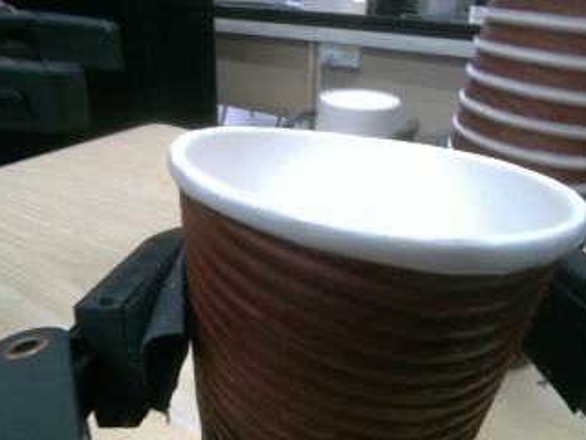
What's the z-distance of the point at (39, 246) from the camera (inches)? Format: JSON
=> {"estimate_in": 14.3}
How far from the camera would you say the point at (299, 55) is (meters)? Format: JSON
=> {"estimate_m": 1.681}
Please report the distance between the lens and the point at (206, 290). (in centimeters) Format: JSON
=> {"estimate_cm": 6.2}
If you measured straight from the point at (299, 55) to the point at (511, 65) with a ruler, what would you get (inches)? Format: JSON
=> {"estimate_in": 64.0}
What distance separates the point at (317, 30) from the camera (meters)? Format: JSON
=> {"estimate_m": 1.554}
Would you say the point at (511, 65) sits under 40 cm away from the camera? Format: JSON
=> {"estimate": true}
